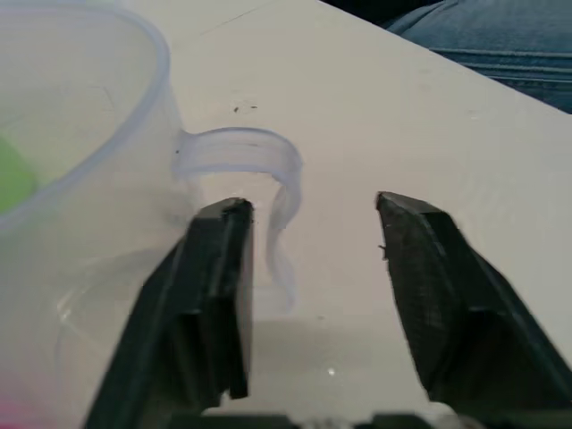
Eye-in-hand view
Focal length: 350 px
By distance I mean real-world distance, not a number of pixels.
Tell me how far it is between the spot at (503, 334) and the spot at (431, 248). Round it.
2 cm
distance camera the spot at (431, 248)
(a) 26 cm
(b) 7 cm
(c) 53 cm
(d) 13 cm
(b)
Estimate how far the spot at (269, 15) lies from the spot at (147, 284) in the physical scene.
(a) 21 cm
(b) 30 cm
(b)
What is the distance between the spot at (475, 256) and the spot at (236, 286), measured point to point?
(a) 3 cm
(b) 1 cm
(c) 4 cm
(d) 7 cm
(c)
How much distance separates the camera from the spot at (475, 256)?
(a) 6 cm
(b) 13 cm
(a)
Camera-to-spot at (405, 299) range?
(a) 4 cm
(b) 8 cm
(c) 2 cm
(b)
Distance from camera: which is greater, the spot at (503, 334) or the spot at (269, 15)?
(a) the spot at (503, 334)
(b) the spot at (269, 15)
(b)
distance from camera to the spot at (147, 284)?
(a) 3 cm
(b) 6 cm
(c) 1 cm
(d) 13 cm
(b)
